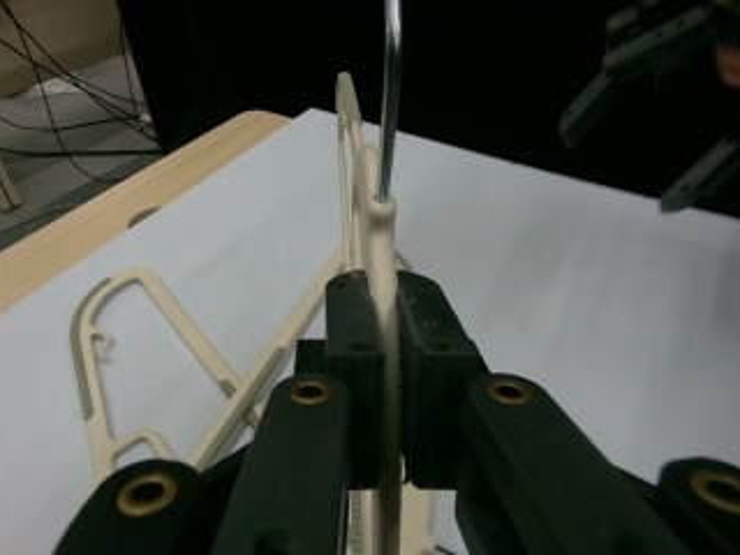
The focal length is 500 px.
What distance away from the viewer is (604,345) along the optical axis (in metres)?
0.349

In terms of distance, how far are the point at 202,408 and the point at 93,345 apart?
9.6cm

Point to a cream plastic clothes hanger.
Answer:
(380, 248)

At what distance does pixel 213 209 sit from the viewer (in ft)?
1.466

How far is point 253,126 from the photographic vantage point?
61.1cm

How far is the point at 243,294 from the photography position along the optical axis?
0.370 metres

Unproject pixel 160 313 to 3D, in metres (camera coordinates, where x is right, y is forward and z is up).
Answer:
(-0.151, 0.352, -0.026)

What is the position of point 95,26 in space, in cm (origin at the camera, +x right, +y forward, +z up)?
(-86.9, 152.6, 79.6)

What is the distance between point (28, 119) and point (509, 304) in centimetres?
228.8

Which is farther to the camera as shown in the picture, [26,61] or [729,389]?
[26,61]

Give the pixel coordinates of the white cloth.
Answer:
(563, 301)

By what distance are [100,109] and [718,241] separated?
2.249m

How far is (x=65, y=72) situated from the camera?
150.2cm

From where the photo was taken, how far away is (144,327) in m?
0.342

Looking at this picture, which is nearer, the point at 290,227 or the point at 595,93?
the point at 595,93

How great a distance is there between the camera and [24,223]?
1478 mm

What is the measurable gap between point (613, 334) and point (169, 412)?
29.9 cm

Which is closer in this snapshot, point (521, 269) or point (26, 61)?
point (521, 269)

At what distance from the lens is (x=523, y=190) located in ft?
1.593
